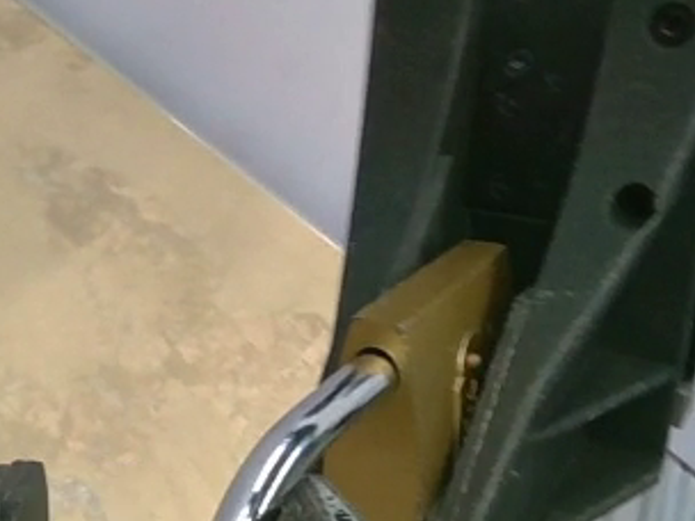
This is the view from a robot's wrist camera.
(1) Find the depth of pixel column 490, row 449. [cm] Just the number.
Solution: 17.4
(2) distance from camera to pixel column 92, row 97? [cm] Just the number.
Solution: 78.0
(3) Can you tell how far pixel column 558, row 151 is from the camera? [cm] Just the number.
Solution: 20.2
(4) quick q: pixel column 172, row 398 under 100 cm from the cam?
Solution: yep
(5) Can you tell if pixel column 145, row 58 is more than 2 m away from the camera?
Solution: nope
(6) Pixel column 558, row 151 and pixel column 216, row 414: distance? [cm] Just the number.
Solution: 47.6
